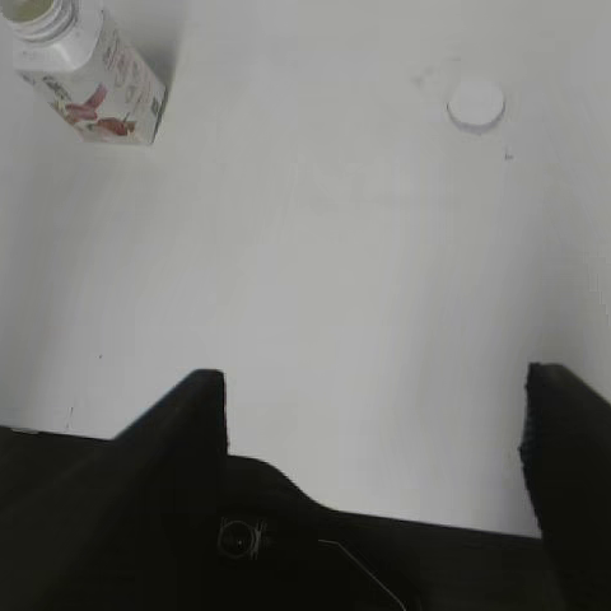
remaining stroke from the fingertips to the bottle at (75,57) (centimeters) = 32.6
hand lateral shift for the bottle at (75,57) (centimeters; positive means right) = -18.3
